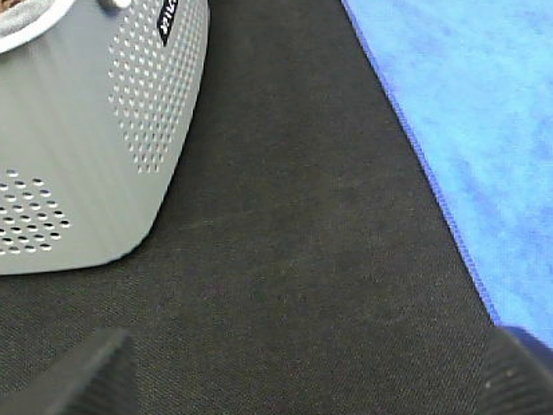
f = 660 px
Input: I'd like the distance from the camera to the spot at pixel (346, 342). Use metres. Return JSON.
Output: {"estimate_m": 0.400}
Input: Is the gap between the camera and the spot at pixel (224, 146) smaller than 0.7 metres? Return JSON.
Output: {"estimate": true}
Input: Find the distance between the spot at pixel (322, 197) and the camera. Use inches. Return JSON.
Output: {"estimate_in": 18.7}
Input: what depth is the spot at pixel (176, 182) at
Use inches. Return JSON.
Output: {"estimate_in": 19.9}
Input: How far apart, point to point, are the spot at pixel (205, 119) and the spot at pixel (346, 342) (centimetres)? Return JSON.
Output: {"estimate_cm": 23.4}
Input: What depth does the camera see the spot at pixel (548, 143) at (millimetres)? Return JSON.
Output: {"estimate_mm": 480}
